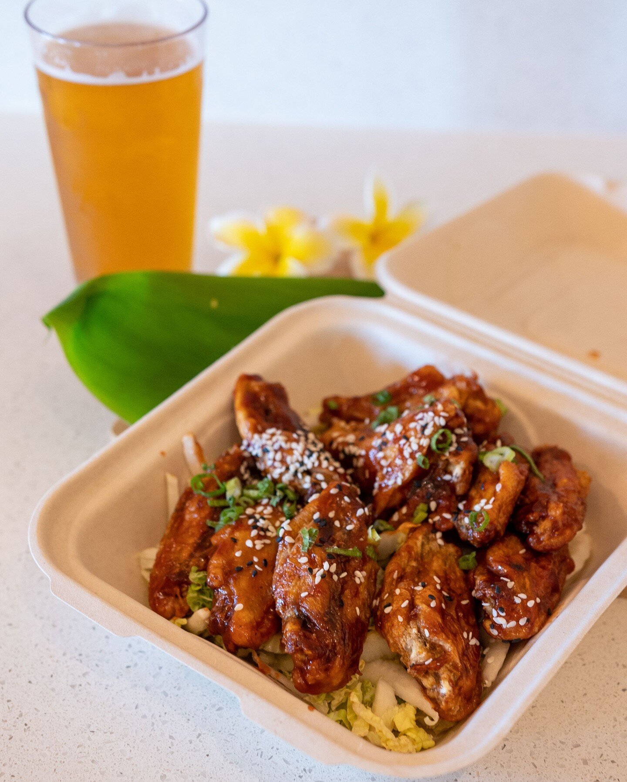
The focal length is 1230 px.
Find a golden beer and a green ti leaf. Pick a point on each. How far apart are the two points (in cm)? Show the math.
Golden beer: pixel (125, 144), depth ≈ 60.3 cm
Green ti leaf: pixel (170, 328), depth ≈ 59.6 cm
Offset across the image ≈ 9.3 cm
Depth offset = 60.3 - 59.6 = 0.7 cm
Total distance = sqrt(offset across the image^2 + depth offset^2) = sqrt(9.3^2 + 0.7^2) = 9.3 cm
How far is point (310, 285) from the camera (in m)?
0.637
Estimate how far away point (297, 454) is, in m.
0.502
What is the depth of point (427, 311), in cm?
58.5
